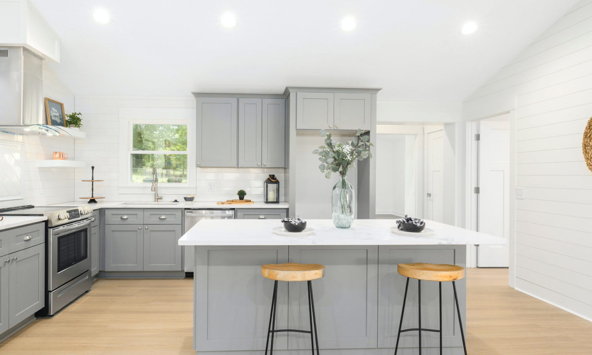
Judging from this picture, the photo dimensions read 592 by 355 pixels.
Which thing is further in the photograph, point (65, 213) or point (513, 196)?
point (513, 196)

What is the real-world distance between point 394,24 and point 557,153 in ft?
6.91

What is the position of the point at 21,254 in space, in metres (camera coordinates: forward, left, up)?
(2.94, 2.24, -0.63)

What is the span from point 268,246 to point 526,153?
11.2 ft

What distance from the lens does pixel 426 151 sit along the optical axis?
259 inches

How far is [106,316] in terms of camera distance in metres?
3.40

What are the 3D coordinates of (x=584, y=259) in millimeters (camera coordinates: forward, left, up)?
(3677, -2687, -773)

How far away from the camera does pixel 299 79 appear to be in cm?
483

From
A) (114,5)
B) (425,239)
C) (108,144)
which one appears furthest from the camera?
(108,144)

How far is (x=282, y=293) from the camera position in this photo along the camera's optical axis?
100 inches

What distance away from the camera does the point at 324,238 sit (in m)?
2.35

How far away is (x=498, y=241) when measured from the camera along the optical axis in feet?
7.57

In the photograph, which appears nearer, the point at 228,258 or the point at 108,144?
the point at 228,258

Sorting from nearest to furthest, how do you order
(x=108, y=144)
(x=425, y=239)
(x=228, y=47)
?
(x=425, y=239), (x=228, y=47), (x=108, y=144)

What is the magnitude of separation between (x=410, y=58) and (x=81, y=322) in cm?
445

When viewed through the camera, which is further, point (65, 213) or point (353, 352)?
point (65, 213)

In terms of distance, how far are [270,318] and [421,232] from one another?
1138 millimetres

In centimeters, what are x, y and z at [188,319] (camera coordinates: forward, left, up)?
(335, 98, -130)

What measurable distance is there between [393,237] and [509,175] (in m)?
3.35

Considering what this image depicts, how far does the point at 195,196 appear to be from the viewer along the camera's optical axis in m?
5.30

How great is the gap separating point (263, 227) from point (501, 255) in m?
4.37

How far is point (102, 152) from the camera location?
5210mm

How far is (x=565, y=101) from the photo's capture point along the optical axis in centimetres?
392
